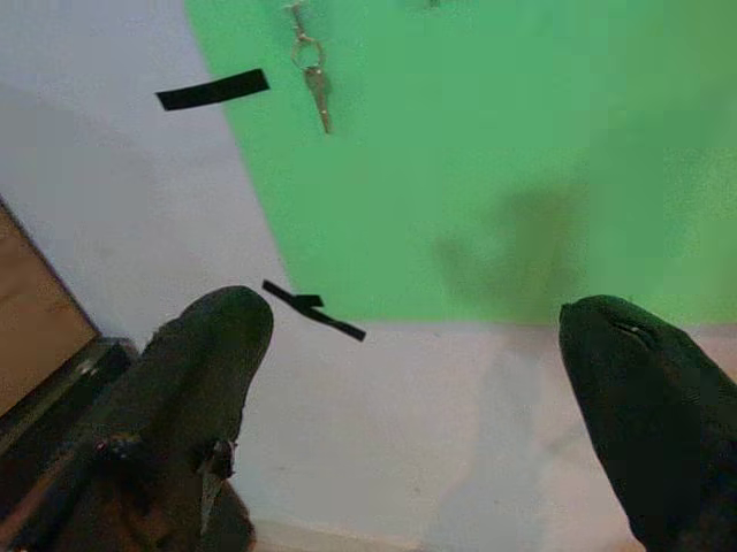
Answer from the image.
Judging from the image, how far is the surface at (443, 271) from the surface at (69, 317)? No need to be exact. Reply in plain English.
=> The direct distance between the surface at (443, 271) and the surface at (69, 317) works out to 47 centimeters.
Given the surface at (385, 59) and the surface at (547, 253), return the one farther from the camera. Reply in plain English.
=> Checking the surface at (385, 59) against the surface at (547, 253), the farther from the camera turns out to be the surface at (547, 253).
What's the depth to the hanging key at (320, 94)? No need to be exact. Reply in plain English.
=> The depth of the hanging key at (320, 94) is 34 centimeters.
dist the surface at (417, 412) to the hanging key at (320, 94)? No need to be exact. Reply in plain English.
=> The surface at (417, 412) and the hanging key at (320, 94) are 37 centimeters apart.
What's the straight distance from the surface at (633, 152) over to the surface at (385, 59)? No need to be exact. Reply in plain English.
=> From the surface at (633, 152) to the surface at (385, 59) it is 18 centimeters.
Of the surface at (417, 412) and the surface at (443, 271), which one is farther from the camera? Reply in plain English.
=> Of the surface at (443, 271) and the surface at (417, 412), the one farther from the camera is the surface at (417, 412).
